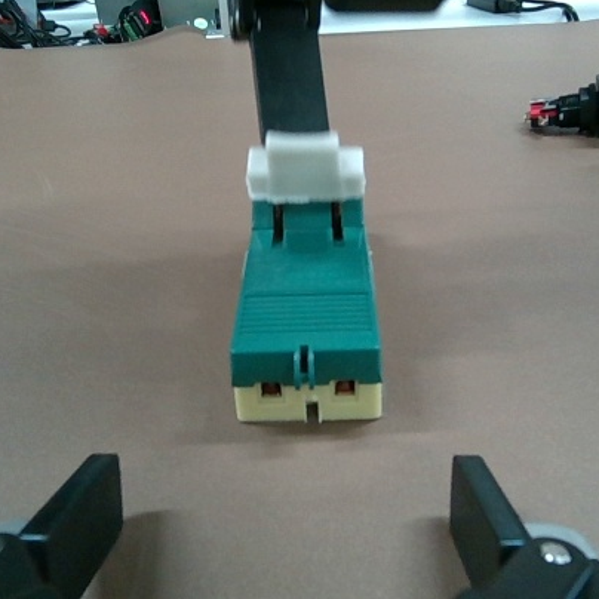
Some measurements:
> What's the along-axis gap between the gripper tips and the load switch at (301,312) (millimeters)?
16 mm.
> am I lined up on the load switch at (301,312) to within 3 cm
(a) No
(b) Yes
(a) No
